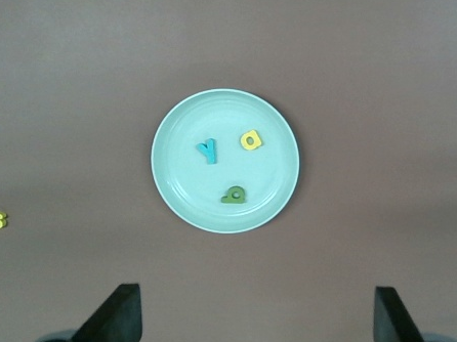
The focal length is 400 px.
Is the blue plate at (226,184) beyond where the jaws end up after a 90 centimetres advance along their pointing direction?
no

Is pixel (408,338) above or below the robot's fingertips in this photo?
below

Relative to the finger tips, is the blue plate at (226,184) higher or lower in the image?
higher

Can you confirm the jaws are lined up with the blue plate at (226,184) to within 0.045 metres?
no

